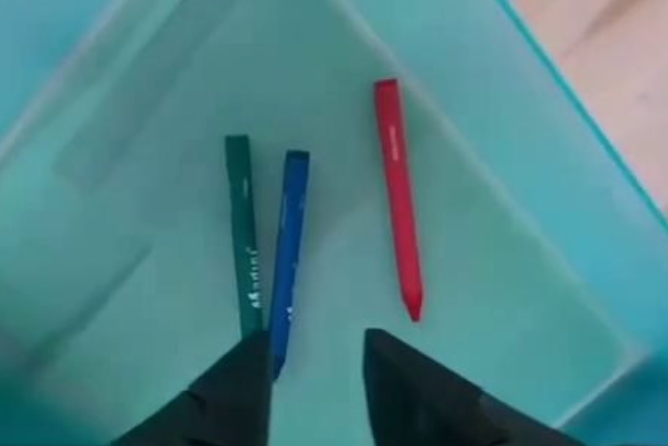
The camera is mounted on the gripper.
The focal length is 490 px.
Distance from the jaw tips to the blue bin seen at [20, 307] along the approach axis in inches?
Approximately 2.5 inches.
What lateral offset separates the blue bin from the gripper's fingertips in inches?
4.2 inches to the left.
